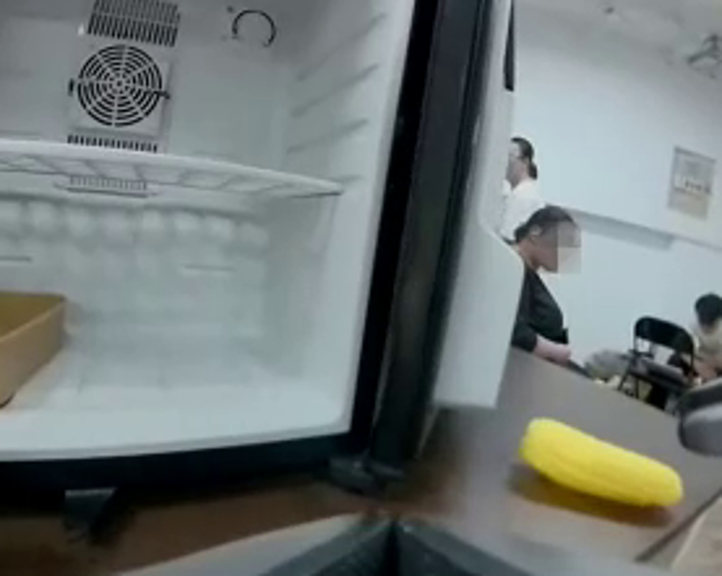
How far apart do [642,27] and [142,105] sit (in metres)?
4.080

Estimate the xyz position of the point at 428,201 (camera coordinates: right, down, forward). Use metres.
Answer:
(0.042, -0.054, 0.242)

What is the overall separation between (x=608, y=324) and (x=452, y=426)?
3.449 meters

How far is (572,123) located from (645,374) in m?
2.139

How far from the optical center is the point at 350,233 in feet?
0.920

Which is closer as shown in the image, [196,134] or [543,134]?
[196,134]

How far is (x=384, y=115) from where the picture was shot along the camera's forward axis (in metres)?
0.256

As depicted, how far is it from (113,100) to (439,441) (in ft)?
1.547

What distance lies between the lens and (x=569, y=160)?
3.045m

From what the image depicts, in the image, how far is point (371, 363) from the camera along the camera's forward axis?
28.0cm

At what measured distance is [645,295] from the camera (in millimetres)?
3059

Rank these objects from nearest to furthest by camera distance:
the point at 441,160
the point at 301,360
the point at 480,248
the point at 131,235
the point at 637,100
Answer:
the point at 441,160, the point at 480,248, the point at 301,360, the point at 131,235, the point at 637,100

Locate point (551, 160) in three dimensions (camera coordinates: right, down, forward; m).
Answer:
(1.598, -1.108, 3.068)

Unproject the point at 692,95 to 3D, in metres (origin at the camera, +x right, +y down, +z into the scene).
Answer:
(3.021, -1.862, 2.784)

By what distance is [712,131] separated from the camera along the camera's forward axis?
2.790m

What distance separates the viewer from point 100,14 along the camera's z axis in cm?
31.6

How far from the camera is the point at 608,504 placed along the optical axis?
284 millimetres

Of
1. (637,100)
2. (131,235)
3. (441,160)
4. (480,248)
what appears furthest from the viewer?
(637,100)

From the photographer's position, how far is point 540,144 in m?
3.062

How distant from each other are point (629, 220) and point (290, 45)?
3579 millimetres

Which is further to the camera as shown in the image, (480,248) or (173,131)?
(173,131)

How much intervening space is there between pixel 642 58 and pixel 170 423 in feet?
14.113

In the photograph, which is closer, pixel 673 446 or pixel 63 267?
pixel 63 267
